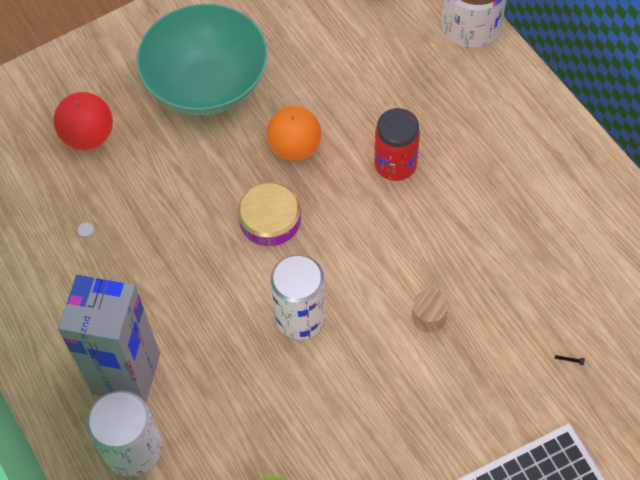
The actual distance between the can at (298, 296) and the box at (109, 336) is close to 0.8 feet.
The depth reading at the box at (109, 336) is 4.4 feet.
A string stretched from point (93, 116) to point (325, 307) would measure 1.4 feet.
